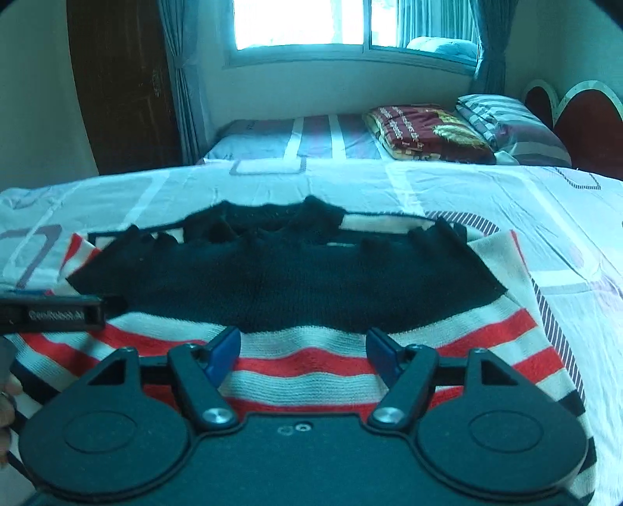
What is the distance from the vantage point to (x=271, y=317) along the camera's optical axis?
175 mm

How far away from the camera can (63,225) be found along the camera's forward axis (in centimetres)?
31.3

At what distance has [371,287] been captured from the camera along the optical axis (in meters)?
0.201

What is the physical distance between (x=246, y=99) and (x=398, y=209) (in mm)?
1648

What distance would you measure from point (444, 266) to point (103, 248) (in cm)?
31.2

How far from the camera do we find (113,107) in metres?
1.496

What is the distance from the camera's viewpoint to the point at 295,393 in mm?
129

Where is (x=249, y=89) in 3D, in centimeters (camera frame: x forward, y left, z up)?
(151.4, 35.8, 107.3)

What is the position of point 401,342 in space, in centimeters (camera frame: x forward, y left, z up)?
(16.3, -5.6, -4.7)

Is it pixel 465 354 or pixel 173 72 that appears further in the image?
pixel 173 72

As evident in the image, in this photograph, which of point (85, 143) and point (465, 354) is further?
point (85, 143)

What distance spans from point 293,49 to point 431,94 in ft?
2.972

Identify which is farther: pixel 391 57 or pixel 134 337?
pixel 391 57

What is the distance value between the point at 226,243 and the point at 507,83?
82.20 inches

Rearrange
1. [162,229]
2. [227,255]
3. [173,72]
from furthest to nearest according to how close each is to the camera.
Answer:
[173,72], [162,229], [227,255]

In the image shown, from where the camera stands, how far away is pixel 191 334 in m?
0.160

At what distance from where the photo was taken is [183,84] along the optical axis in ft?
4.425

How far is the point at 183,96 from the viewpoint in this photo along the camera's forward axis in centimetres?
140.2

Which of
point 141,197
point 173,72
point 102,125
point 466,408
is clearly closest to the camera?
point 466,408

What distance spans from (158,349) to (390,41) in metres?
3.005

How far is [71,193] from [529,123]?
170.4cm

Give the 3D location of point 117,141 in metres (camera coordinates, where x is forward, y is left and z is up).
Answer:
(1.669, 1.425, 0.916)

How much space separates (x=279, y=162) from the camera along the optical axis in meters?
0.398
